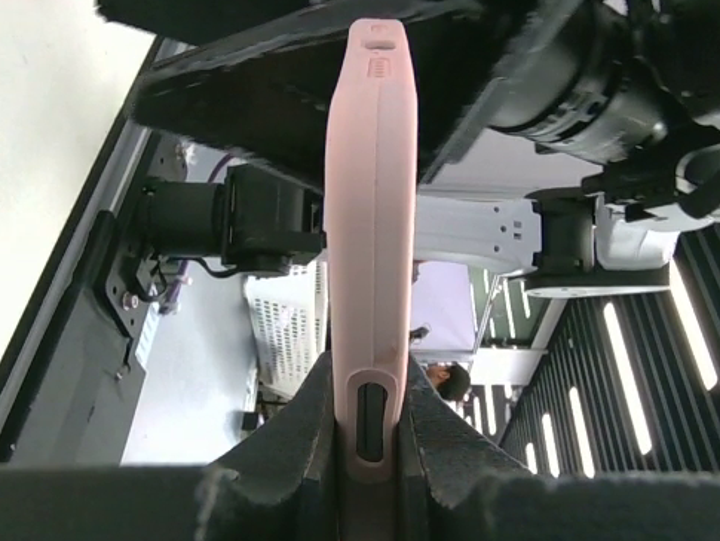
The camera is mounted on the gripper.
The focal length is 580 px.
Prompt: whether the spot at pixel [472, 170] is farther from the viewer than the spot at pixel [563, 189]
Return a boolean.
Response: true

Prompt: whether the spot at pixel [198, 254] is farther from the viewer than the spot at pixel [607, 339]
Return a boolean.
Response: false

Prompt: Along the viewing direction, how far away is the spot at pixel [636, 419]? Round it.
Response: 3.7 m

